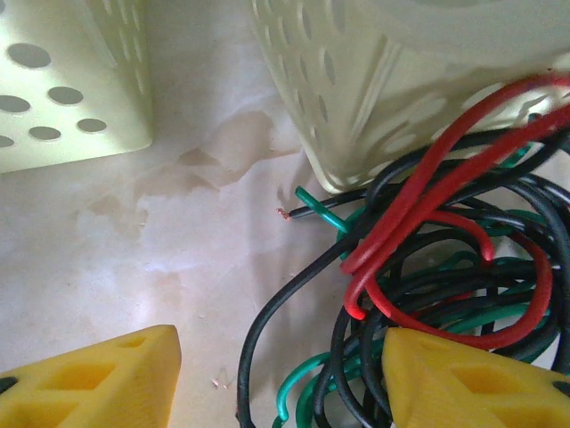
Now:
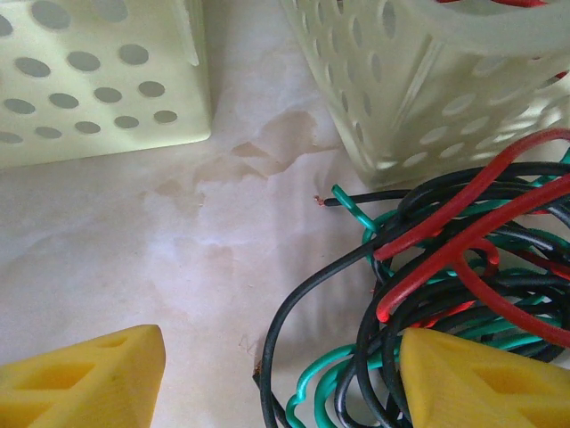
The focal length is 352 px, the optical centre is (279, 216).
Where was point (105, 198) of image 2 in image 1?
[31, 220]
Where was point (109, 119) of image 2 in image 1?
[23, 131]
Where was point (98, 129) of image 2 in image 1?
[11, 142]
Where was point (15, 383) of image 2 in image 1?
on the gripper
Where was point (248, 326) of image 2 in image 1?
[198, 364]
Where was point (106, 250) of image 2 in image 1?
[33, 282]
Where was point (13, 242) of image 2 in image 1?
out of view
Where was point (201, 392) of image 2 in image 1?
out of view
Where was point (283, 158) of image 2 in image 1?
[237, 165]
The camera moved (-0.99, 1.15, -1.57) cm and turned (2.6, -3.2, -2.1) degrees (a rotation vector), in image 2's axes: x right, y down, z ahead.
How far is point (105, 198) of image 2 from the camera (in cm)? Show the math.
Same point in image 1: (31, 220)
Lens distortion: small
With the camera's turn undone = (31, 220) rotated by (-2.6, 3.2, 2.1) degrees = (59, 227)
Shift in x = 59 - 105 = -46 px
Pixels from centre = 59 - 279 = -220 px
Depth = (focal length * move right - pixels from centre * move ahead) / shift = (352 * (-0.99) - (-220) * (-1.57)) / (-46) = (-348.48 - 345.4) / (-46) = -693.88 / (-46) = 15.1 cm
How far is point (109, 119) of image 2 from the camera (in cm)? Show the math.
Same point in image 1: (23, 131)
Lens distortion: small
With the camera's turn undone = (23, 131) rotated by (-2.6, 3.2, 2.1) degrees = (57, 142)
Shift in x = 57 - 109 = -52 px
Pixels from centre = 57 - 279 = -222 px
Depth = (focal length * move right - pixels from centre * move ahead) / shift = (352 * (-0.99) - (-222) * (-1.57)) / (-52) = (-348.48 - 348.54) / (-52) = -697.02 / (-52) = 13.4 cm
